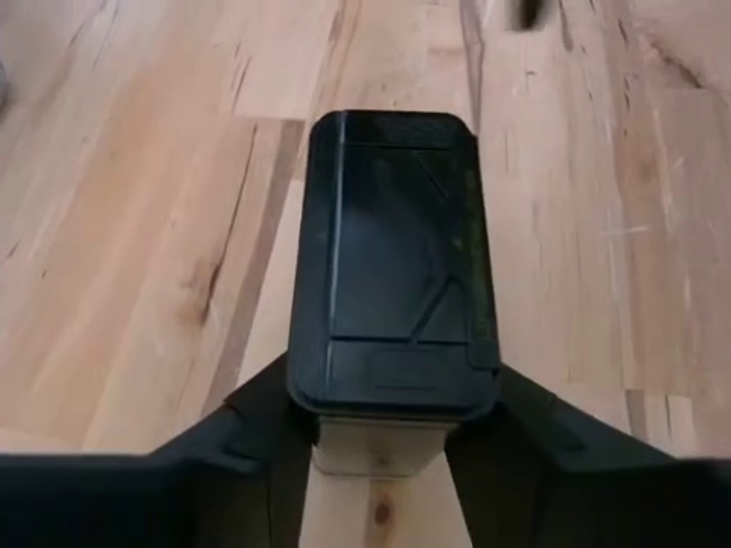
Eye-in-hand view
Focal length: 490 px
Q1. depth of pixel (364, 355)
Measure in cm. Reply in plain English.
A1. Approximately 7.1 cm.

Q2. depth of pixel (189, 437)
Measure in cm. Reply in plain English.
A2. Approximately 6.3 cm.

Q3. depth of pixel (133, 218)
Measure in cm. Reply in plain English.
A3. Approximately 18.5 cm.

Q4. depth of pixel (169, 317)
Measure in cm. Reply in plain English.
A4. Approximately 16.5 cm.

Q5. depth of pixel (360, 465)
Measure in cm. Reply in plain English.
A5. Approximately 11.5 cm.

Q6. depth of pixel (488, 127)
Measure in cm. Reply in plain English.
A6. Approximately 19.8 cm.

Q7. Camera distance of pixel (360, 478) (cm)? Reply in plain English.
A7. Around 14.0 cm.

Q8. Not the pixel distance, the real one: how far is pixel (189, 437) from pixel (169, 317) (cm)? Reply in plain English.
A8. Around 11.1 cm, point to point.

